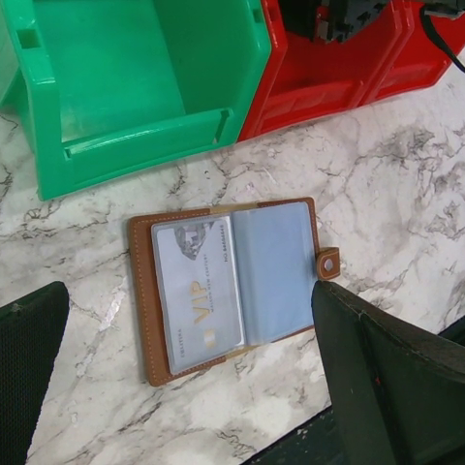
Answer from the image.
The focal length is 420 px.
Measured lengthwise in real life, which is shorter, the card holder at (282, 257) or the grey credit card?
grey credit card
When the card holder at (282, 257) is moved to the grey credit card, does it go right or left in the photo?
left
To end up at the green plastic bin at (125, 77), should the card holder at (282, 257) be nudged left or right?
left
